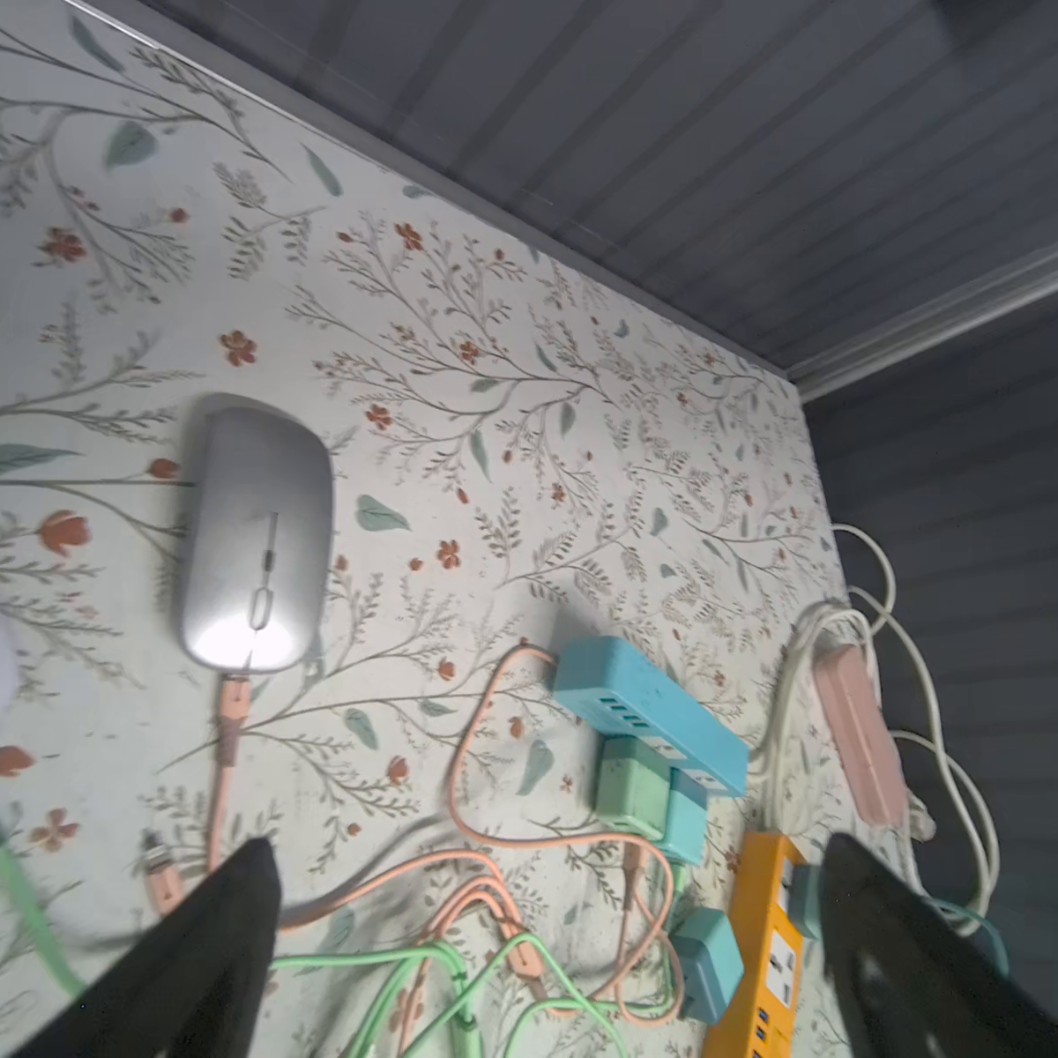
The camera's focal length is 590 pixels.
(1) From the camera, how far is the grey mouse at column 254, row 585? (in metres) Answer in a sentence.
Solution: From where the picture was taken, the grey mouse at column 254, row 585 is about 0.239 m away.
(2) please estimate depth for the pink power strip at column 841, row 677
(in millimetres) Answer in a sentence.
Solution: Measured from the camera, the pink power strip at column 841, row 677 is 604 mm away.
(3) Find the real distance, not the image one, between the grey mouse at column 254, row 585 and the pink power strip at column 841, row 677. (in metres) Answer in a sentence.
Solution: A straight line from the grey mouse at column 254, row 585 to the pink power strip at column 841, row 677 would be 0.569 m long.
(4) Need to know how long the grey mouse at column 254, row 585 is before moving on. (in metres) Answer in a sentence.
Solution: The longest side of the grey mouse at column 254, row 585 is approximately 0.109 m.
